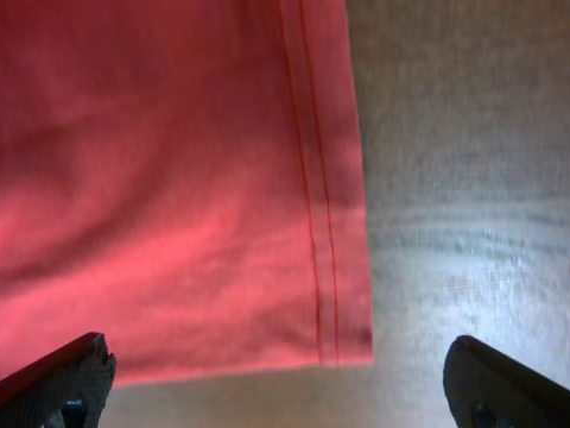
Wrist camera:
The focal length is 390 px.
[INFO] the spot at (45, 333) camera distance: 15.2cm
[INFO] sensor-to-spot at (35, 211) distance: 13.1cm
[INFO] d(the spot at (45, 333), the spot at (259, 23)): 14.2cm
